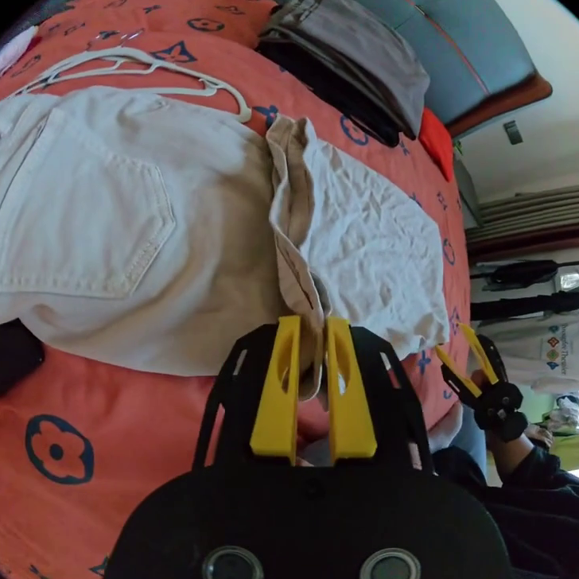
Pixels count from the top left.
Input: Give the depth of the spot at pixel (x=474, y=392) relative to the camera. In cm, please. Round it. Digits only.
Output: 22
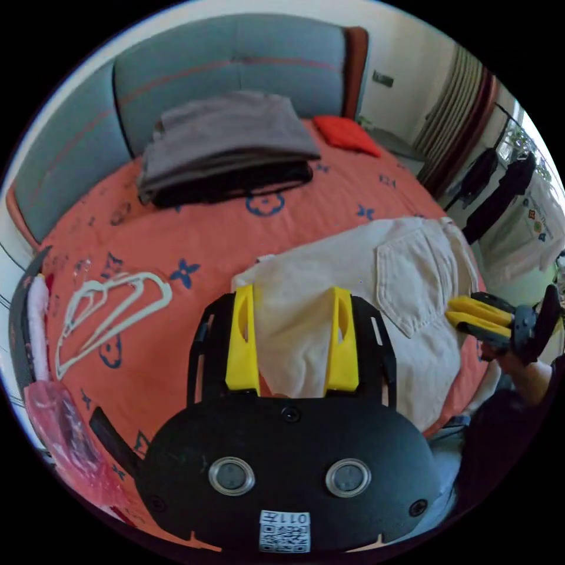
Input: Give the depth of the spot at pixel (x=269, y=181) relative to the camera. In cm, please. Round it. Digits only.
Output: 26
